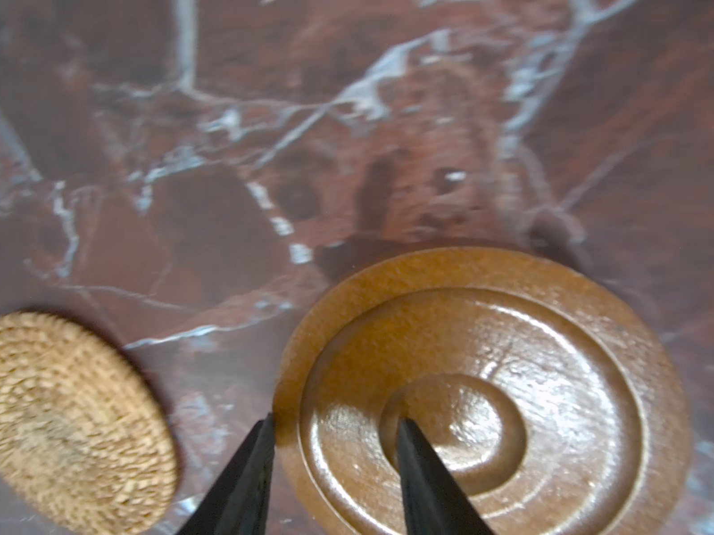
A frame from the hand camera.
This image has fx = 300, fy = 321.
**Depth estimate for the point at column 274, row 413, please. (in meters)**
roughly 0.09 m

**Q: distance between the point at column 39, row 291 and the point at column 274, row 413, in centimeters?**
roughly 11 cm

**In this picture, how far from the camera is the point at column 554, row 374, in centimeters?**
roughly 8 cm

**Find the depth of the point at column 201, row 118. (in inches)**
roughly 3 in

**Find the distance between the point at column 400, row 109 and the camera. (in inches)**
roughly 3 in

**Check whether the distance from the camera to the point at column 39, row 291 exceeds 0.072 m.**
yes

